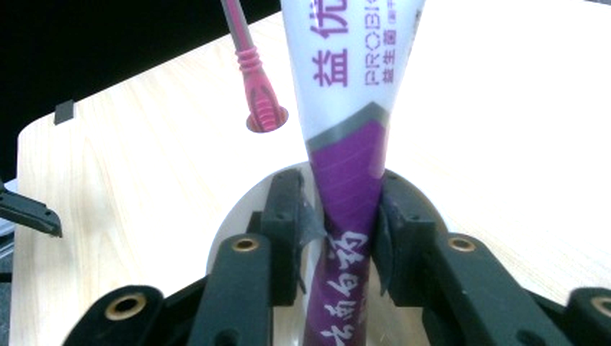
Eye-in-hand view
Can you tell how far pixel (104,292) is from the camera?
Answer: approx. 20 centimeters
